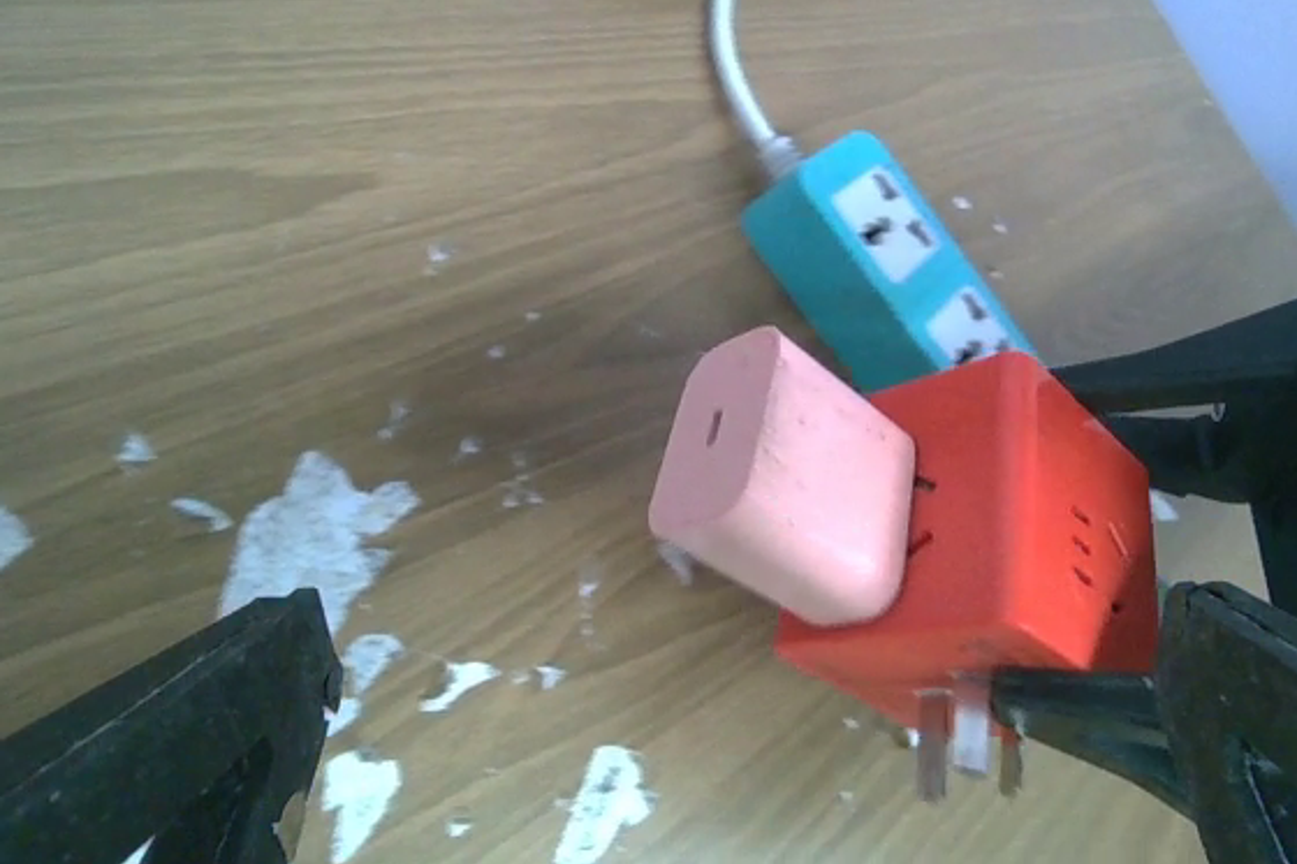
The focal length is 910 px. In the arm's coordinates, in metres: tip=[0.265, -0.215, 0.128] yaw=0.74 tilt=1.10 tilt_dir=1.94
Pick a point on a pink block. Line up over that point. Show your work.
Pink block: pixel (783, 473)
Spot straight below the gripper: (399, 744)
Offset right in the image ≈ 0.035 m
Offset up in the image ≈ 0.038 m
Image right, in the arm's axes = (cos(yaw), sin(yaw)) = (cos(0.74), sin(0.74)) = (0.738, 0.674)
Image up, in the arm's axes = (-sin(yaw), cos(yaw)) = (-0.674, 0.738)
Move = offset right · image right + offset up · image up = 0.035 · (0.738, 0.674) + 0.038 · (-0.674, 0.738) = (0.000, 0.052) m
New position = tip + move = (0.265, -0.215) + (0.000, 0.052) = (0.265, -0.163) m
Length of the move = √(0.000² + 0.052²) = 0.052 m
Lined up to begin with (within 0.02 m)? 0.052 ≥ 0.02, so no
